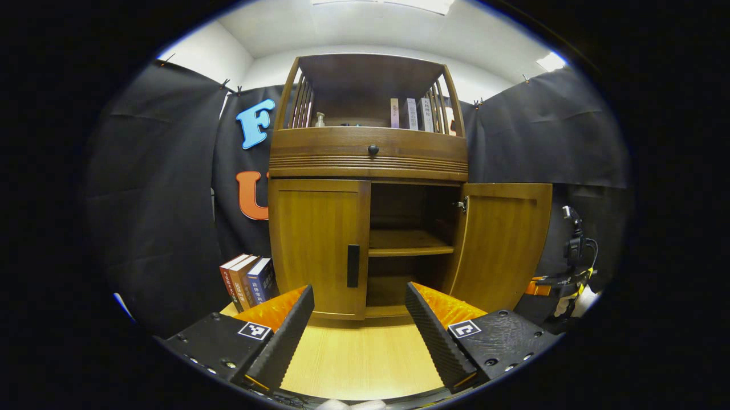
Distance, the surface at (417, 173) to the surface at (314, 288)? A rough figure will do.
~46 cm

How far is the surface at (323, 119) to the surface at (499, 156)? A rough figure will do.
Around 106 cm.

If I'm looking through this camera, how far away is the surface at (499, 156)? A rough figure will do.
I'd say 86 cm.

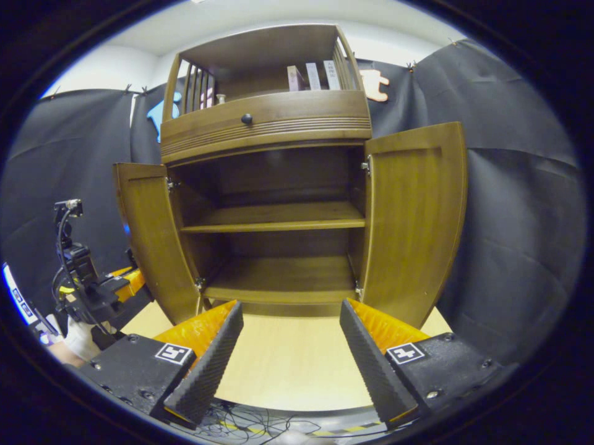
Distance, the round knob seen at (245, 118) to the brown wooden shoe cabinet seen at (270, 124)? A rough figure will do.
~7 cm

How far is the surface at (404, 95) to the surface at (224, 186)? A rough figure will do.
Around 124 cm.

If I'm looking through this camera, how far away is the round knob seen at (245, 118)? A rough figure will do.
I'd say 42 cm.

